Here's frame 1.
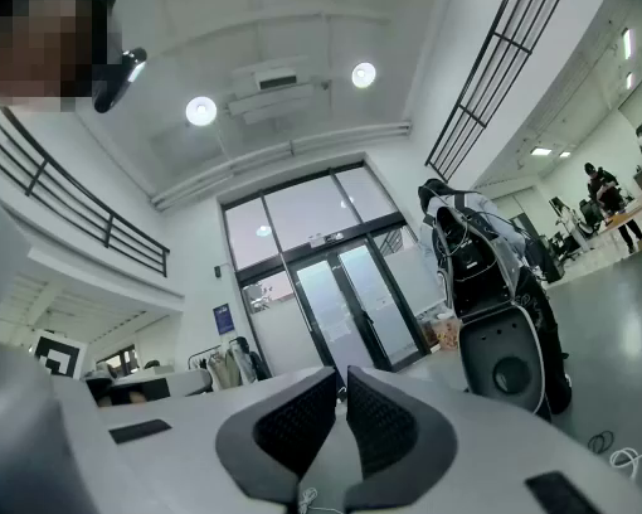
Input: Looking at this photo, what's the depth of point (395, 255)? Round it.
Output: 3.6 metres
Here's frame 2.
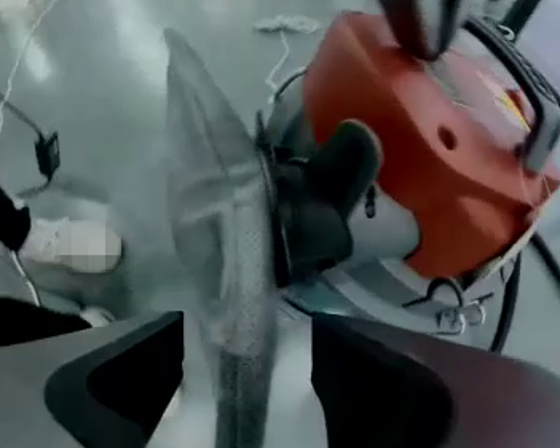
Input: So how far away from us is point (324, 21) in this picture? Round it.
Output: 1.0 metres
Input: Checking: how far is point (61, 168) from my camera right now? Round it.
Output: 0.5 metres
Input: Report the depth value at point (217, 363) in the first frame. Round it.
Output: 2.3 metres
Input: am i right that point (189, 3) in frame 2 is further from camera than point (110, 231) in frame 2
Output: yes
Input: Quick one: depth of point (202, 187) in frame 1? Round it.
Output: 3.7 metres
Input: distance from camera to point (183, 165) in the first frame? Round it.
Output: 3.9 metres
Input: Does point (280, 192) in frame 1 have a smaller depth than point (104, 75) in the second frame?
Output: no
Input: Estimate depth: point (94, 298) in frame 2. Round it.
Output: 0.4 metres
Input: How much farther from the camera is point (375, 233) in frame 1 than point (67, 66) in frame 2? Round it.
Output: 3.2 metres
